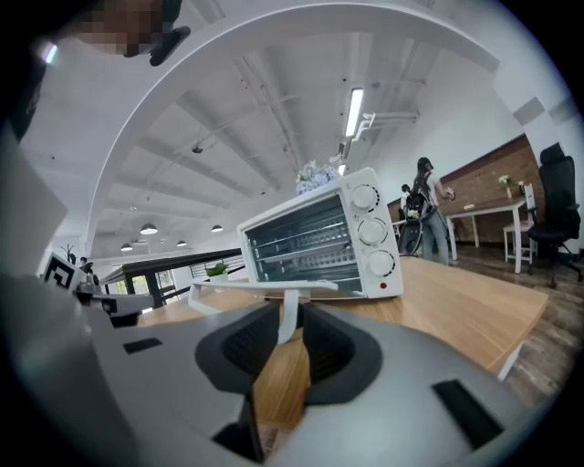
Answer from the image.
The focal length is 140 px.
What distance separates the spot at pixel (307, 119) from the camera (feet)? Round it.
about 9 ft

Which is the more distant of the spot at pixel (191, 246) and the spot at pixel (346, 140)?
the spot at pixel (191, 246)

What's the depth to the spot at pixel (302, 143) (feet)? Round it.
about 12 ft

